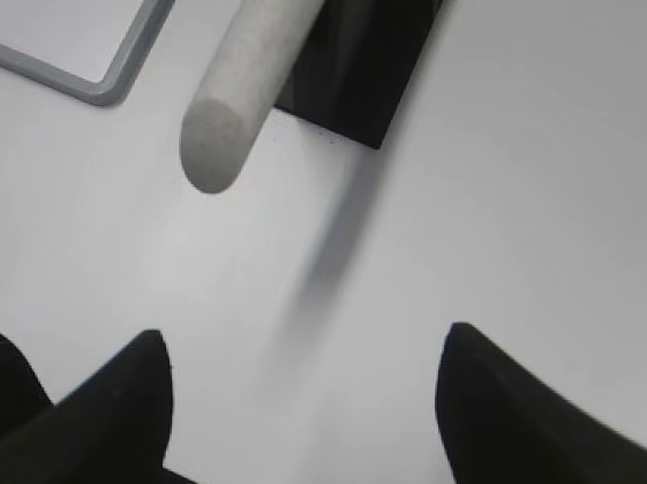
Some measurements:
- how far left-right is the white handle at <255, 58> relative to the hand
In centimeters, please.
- 1.2 centimetres to the left
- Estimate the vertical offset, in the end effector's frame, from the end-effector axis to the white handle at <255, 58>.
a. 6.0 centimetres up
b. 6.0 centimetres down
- a
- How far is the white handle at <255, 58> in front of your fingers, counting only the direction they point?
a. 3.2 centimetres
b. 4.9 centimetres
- b
